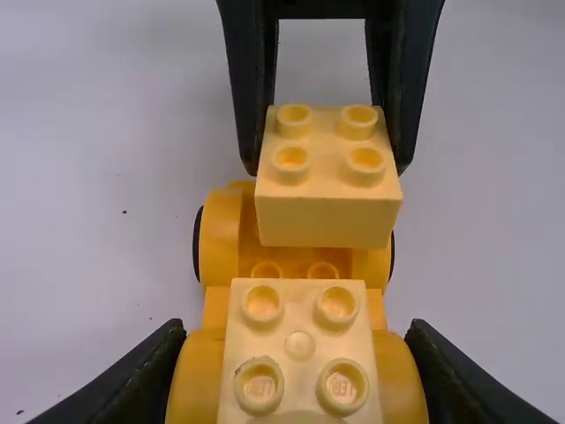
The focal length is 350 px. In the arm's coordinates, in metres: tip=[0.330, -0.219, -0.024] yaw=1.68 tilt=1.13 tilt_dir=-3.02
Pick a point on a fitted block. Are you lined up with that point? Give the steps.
Fitted block: at (301, 349)
Going straight down, the gripper lands at: (291, 340)
Offset right in the image ~ 0.003 m
Offset up in the image ~ -0.009 m
Image right, in the arm's axes = (cos(yaw), sin(yaw)) = (cos(1.68), sin(1.68)) = (-0.109, 0.994)
Image up, in the arm's axes = (-sin(yaw), cos(yaw)) = (-0.994, -0.109)
Move = offset right * image right + offset up * image up = 0.003 * (-0.109, 0.994) + (-0.009) * (-0.994, -0.109) = (0.009, 0.004) m
Goal = tip + move = (0.330, -0.219) + (0.009, 0.004) = (0.339, -0.215) m
Length of the move = sqrt(0.009**2 + 0.004**2) = 0.010 m
Lined up (within 0.02 m)? 0.010 < 0.02, so yes
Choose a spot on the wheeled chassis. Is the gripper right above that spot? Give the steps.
Wheeled chassis: at (291, 260)
Going straight down, the gripper lands at: (291, 340)
Offset right in the image ~ 0.001 m
Offset up in the image ~ 0.023 m
Image right, in the arm's axes = (cos(yaw), sin(yaw)) = (cos(1.68), sin(1.68)) = (-0.109, 0.994)
Image up, in the arm's axes = (-sin(yaw), cos(yaw)) = (-0.994, -0.109)
Move = offset right * image right + offset up * image up = 0.001 * (-0.109, 0.994) + 0.023 * (-0.994, -0.109) = (-0.023, -0.002) m
Goal = tip + move = (0.330, -0.219) + (-0.023, -0.002) = (0.307, -0.221) m
Length of the move = sqrt((-0.023)**2 + (-0.002)**2) = 0.023 m
Lined up (within 0.02 m)? 0.023 >= 0.02, so no
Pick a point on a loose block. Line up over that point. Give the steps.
Loose block: at (327, 182)
Going straight down, the gripper lands at: (291, 340)
Offset right in the image ~ 0.010 m
Offset up in the image ~ 0.023 m
Image right, in the arm's axes = (cos(yaw), sin(yaw)) = (cos(1.68), sin(1.68)) = (-0.109, 0.994)
Image up, in the arm's axes = (-sin(yaw), cos(yaw)) = (-0.994, -0.109)
Move = offset right * image right + offset up * image up = 0.010 * (-0.109, 0.994) + 0.023 * (-0.994, -0.109) = (-0.024, 0.007) m
Goal = tip + move = (0.330, -0.219) + (-0.024, 0.007) = (0.306, -0.212) m
Length of the move = sqrt((-0.024)**2 + 0.007**2) = 0.025 m
Already lined up (within 0.02 m)? 0.025 >= 0.02, so no
